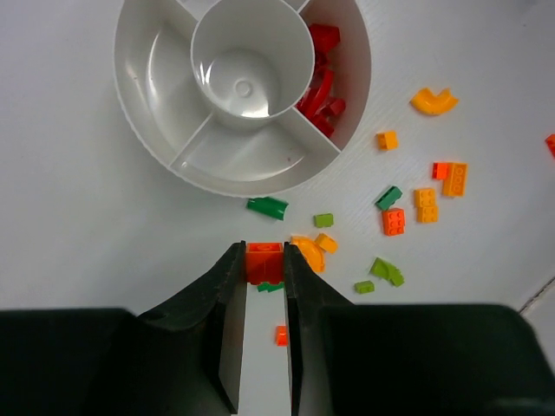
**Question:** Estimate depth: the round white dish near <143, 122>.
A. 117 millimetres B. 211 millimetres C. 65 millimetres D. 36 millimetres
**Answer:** B

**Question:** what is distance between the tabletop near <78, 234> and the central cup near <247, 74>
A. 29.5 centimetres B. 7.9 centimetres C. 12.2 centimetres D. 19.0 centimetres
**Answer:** D

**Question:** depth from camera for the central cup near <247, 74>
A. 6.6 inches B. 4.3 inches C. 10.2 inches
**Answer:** C

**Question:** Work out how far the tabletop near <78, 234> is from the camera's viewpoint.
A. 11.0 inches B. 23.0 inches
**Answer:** A

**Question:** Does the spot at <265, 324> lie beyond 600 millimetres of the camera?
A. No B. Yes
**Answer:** A

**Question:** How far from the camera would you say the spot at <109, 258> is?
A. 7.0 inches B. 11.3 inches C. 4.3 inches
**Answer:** B

